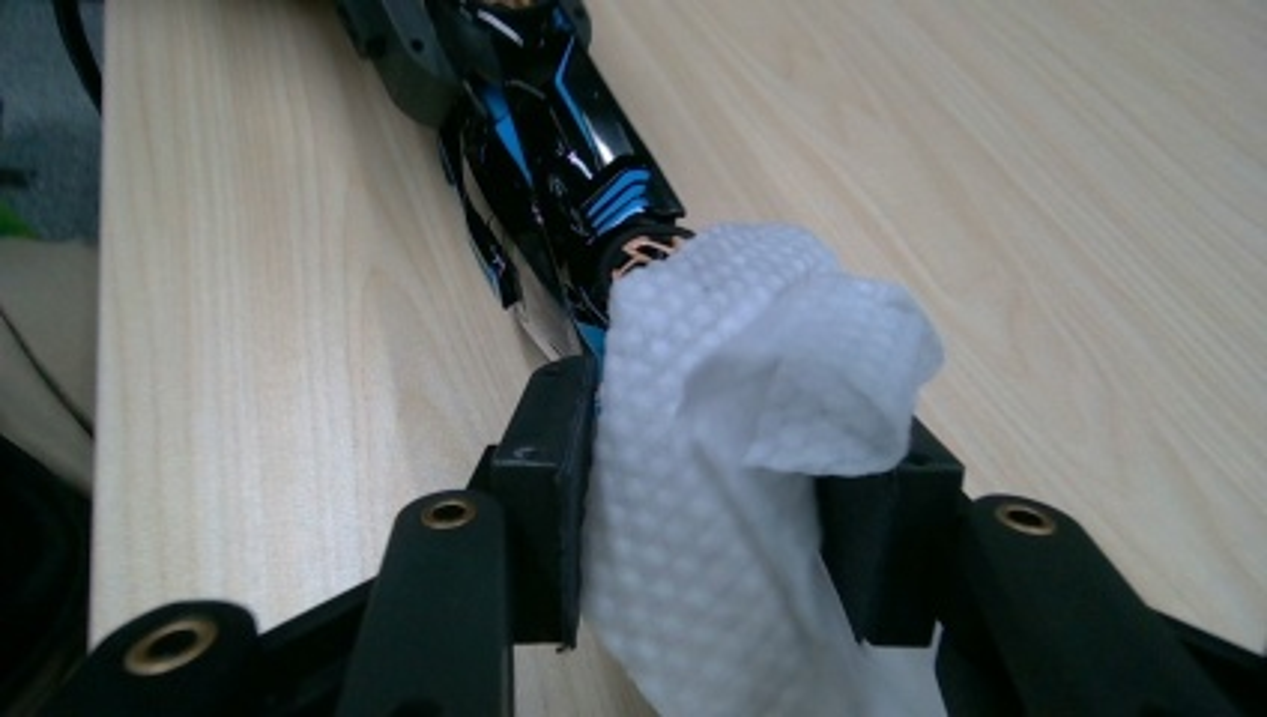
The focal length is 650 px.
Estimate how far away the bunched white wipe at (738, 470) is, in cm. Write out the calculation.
Actual size ≈ 3.5 cm
Opposite edges: (596, 470), (886, 470)
Size in the image = 886 − 596 = 290 px
Depth = focal length × actual size ÷ size in the image = 650 × 3.5 ÷ 290 = 7.8 cm
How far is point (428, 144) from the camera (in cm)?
21.3
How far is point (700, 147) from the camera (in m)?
0.227
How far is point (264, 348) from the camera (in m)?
0.165
